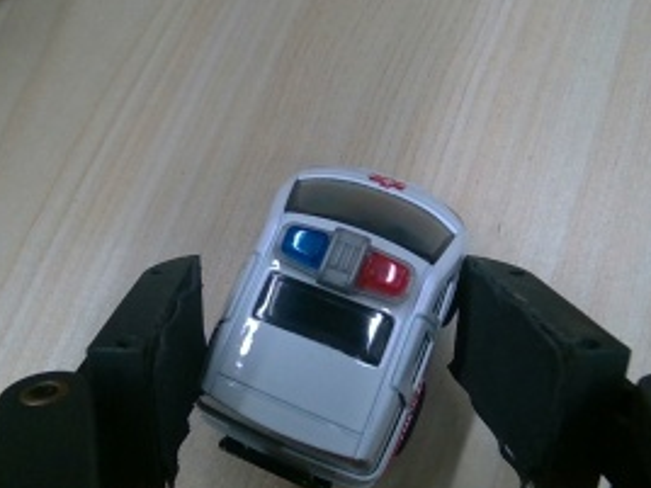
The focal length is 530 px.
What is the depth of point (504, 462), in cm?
11.1
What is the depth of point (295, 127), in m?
0.136
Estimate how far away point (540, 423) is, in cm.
7.2
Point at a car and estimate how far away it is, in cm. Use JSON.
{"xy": [336, 314], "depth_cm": 8.0}
